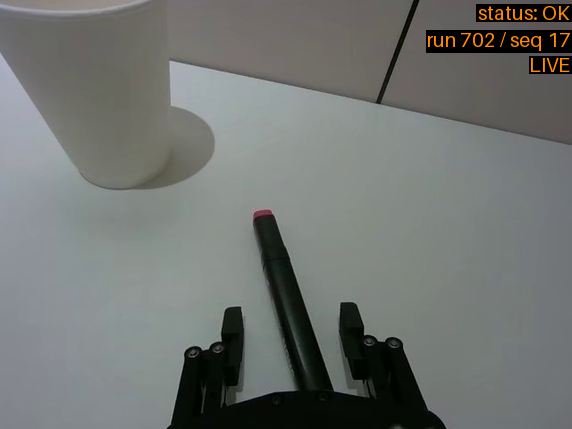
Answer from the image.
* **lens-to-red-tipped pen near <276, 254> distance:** 19.3 centimetres
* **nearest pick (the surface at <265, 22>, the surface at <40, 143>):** the surface at <40, 143>
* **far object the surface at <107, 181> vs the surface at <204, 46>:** the surface at <204, 46>
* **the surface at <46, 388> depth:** 16.2 centimetres
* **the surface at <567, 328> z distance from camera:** 20.5 centimetres
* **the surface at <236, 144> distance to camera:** 26.2 centimetres
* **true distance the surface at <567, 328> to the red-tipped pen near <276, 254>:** 17.7 centimetres
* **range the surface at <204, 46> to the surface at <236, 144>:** 11.7 centimetres
